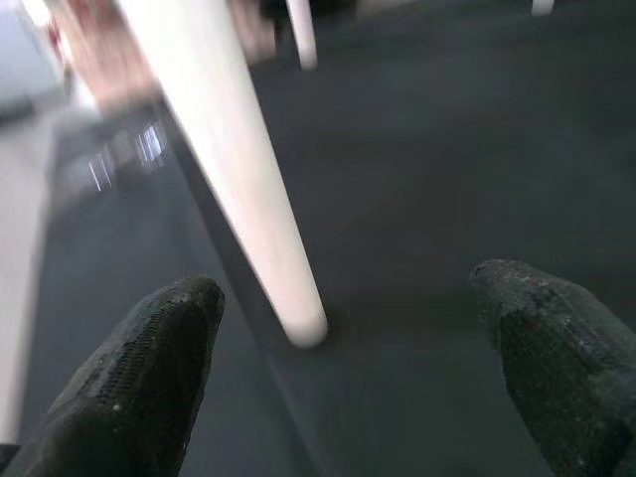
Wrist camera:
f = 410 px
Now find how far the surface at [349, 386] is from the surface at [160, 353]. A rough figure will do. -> 15 cm
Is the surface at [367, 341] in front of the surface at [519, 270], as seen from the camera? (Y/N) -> N
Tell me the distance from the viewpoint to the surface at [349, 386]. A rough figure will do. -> 20 cm
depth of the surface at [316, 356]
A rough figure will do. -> 22 cm
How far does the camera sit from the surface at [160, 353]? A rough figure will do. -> 7 cm
